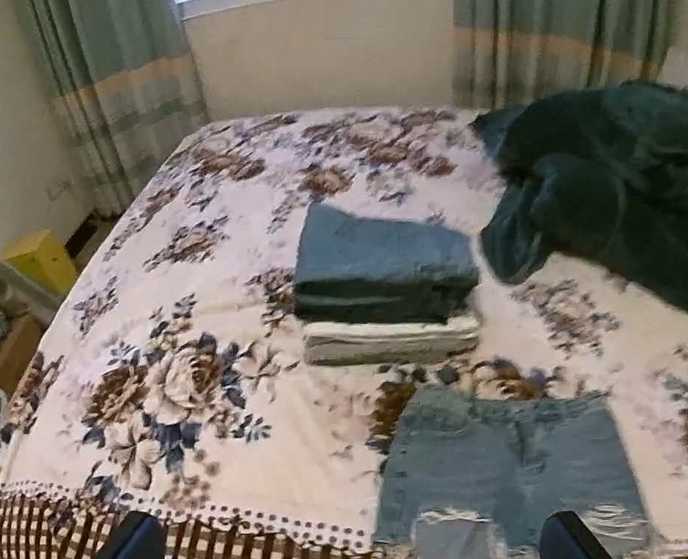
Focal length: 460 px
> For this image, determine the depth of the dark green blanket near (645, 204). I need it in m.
Measured from the camera, the dark green blanket near (645, 204) is 0.861 m away.
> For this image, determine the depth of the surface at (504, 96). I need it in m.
Measured from the camera, the surface at (504, 96) is 1.724 m away.
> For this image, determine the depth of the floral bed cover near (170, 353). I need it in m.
Measured from the camera, the floral bed cover near (170, 353) is 0.866 m away.
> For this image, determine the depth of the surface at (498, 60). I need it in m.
Measured from the camera, the surface at (498, 60) is 1.629 m away.
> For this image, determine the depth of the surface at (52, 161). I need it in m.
Measured from the camera, the surface at (52, 161) is 1.988 m away.
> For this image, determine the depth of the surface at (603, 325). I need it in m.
Measured from the camera, the surface at (603, 325) is 0.831 m away.
